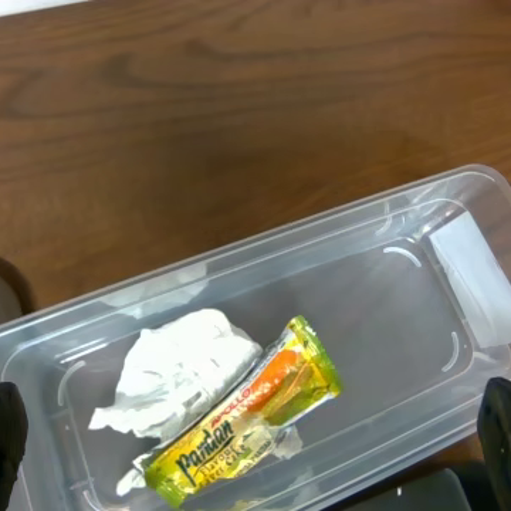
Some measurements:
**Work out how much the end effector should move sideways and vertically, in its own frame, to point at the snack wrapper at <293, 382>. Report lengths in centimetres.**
3.0 cm to the right, then 11.7 cm down

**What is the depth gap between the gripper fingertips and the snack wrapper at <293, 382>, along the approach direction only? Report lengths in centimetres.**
about 15.2 cm

